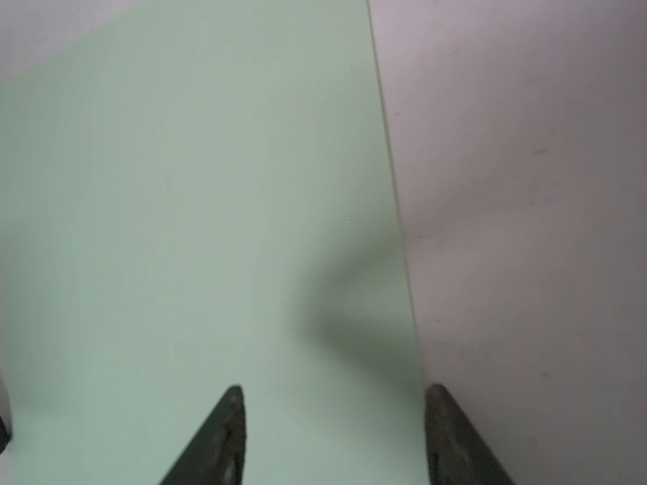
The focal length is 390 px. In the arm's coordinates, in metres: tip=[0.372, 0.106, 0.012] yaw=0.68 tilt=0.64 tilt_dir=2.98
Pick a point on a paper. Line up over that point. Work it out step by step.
Paper: pixel (199, 235)
Where the gripper would land: (351, 385)
Error right in the picture ≈ -0.055 m
Error up in the picture ≈ 0.035 m
Picture right, in the arm's axes = (cos(yaw), sin(yaw)) = (cos(0.68), sin(0.68)) = (0.778, 0.629)
Picture up, in the arm's axes = (-sin(yaw), cos(yaw)) = (-0.629, 0.778)
Move = error right × picture right + error up × picture up = -0.055 × (0.778, 0.629) + 0.035 × (-0.629, 0.778) = (-0.065, -0.007) m
Target = tip + move = (0.372, 0.106) + (-0.065, -0.007) = (0.307, 0.099) m
Distance to move = √((-0.065)² + (-0.007)²) = 0.065 m
Lined up before the move (within 0.02 m)? 0.065 ≥ 0.02, so no
